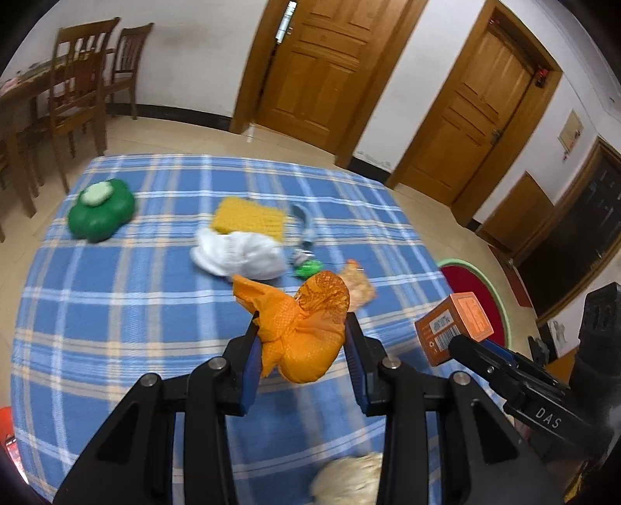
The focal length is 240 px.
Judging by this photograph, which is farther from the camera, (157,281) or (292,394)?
(157,281)

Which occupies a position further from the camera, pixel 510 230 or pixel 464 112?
pixel 510 230

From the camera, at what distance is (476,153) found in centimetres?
170.0

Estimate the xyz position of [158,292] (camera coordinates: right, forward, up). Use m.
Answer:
(-0.136, 0.185, -0.032)

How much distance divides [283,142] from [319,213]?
1707 mm

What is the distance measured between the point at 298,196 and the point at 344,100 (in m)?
1.717

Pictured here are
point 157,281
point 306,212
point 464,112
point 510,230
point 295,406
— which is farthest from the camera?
point 510,230

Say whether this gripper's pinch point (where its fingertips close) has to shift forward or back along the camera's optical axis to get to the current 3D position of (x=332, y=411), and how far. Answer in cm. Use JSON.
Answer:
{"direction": "forward", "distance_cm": 3.7}

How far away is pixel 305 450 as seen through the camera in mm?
139

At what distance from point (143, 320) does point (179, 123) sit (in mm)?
2047

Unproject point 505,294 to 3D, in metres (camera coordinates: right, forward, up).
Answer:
(1.718, 1.530, -0.328)

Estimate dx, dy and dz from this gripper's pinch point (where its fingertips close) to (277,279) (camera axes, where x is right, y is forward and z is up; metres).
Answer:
(-0.030, 0.108, 0.012)

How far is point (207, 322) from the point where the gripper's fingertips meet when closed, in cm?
10.4

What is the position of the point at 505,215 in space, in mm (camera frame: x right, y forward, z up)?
(2029, 1802, 421)

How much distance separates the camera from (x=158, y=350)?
0.154m

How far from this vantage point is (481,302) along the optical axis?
42.6cm

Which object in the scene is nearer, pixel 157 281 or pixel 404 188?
pixel 157 281

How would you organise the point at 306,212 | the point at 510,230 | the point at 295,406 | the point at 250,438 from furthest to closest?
1. the point at 510,230
2. the point at 306,212
3. the point at 295,406
4. the point at 250,438

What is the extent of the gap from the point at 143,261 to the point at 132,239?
1.44 inches

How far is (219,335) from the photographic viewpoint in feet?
0.599

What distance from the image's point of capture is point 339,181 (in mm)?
420

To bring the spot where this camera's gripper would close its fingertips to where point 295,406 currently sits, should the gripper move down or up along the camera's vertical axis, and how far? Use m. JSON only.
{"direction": "down", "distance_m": 0.084}

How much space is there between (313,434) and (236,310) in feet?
0.413

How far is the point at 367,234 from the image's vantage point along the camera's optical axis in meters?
0.336

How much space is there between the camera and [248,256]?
190mm

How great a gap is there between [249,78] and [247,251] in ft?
5.778

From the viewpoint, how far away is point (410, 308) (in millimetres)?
271
